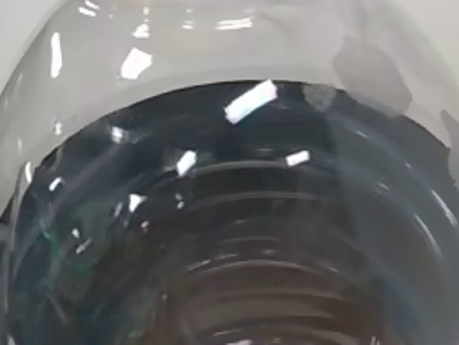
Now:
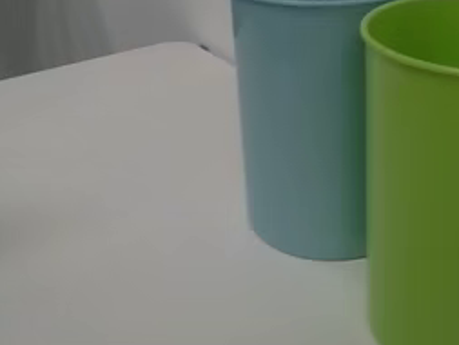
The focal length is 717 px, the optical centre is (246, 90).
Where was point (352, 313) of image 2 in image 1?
out of view
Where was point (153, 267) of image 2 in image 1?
out of view
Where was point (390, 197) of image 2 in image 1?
out of view
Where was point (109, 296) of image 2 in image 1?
out of view
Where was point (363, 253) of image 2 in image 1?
out of view
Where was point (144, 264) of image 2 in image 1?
out of view
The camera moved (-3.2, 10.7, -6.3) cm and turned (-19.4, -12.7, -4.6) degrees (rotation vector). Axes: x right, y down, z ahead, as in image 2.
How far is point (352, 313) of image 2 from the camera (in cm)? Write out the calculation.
Match in image 1: out of view, so can't triangulate
Depth by eye ~ 52.4 cm
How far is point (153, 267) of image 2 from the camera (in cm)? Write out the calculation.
Match in image 1: out of view, so can't triangulate
Depth by eye ~ 58.7 cm
